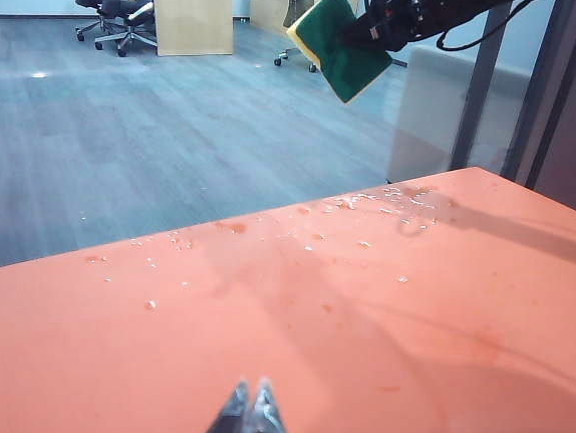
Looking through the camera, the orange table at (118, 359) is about 0.343 m away.
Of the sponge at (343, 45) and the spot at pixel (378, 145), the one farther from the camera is the spot at pixel (378, 145).
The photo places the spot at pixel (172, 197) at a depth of 1.976 m.
